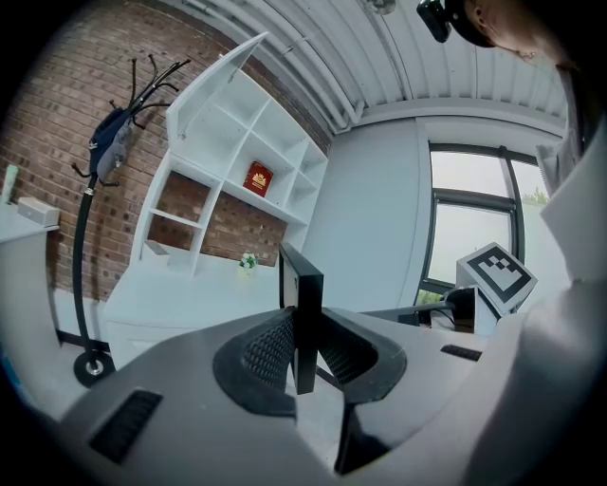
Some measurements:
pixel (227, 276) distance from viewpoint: 79 cm.
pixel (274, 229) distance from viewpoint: 132 cm.
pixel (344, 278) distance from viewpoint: 121 cm.
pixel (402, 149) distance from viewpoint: 115 cm.
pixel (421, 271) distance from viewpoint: 87 cm.
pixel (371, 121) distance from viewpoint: 138 cm.
